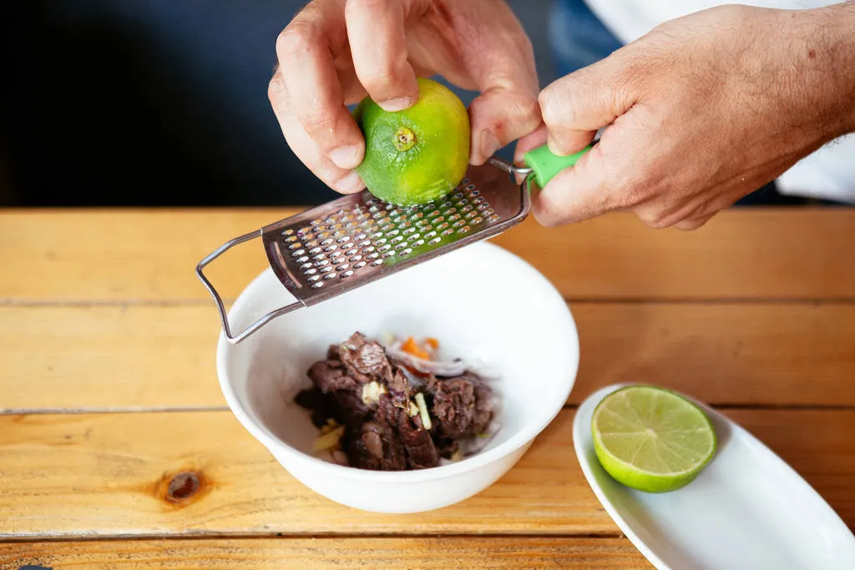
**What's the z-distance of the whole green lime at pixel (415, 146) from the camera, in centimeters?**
Depth: 41.0cm.

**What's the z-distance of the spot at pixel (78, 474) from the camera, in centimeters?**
Depth: 45.0cm.

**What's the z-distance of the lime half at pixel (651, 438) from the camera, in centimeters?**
Depth: 43.6cm.

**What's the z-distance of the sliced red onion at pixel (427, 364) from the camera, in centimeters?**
Depth: 46.2cm.

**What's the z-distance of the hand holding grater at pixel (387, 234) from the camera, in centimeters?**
Depth: 43.0cm.

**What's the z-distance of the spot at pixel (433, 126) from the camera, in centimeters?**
Depth: 41.5cm.

